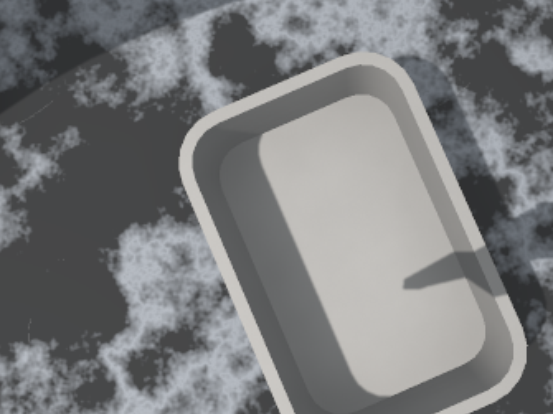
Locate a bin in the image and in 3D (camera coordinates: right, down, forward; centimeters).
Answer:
[352,258], at (4.0, 2.7, 27.3)

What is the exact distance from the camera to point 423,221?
0.27m

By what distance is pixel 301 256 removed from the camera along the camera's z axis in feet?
0.91

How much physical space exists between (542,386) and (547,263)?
65mm

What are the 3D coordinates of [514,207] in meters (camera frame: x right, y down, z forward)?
(0.126, 0.000, 0.265)

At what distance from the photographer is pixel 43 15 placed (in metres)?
0.31

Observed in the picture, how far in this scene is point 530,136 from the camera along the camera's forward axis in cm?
26.6

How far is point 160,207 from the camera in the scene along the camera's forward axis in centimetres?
29.3

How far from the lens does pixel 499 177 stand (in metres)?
0.27

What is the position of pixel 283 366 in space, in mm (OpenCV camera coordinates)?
(4, 74, 242)

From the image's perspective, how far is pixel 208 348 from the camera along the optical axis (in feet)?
0.93

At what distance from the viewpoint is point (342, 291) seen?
0.27 m
